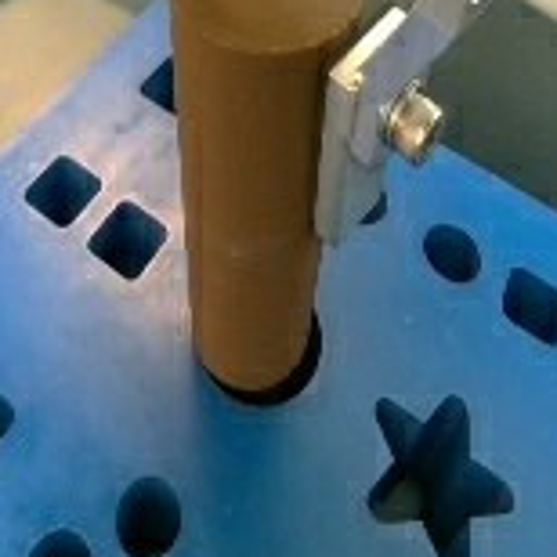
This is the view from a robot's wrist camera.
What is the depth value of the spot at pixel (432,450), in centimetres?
21.2 centimetres
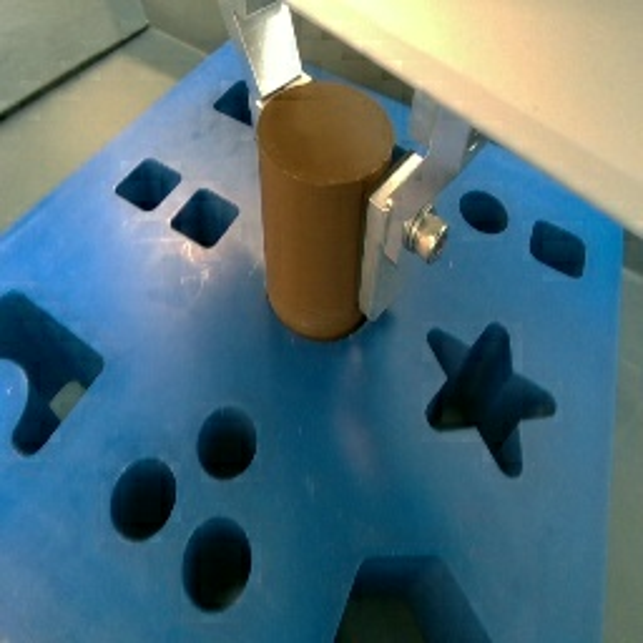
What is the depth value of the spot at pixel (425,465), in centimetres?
12.0 centimetres
